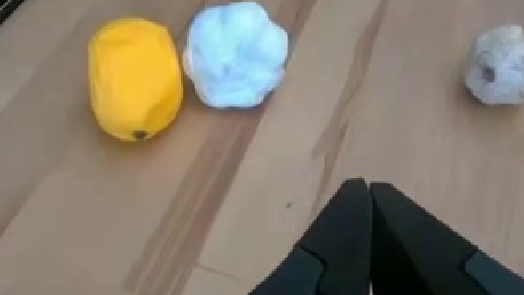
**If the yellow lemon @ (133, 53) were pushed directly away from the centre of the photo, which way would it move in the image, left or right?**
left

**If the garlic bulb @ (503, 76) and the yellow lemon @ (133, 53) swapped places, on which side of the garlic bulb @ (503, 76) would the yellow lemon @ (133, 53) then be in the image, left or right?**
right

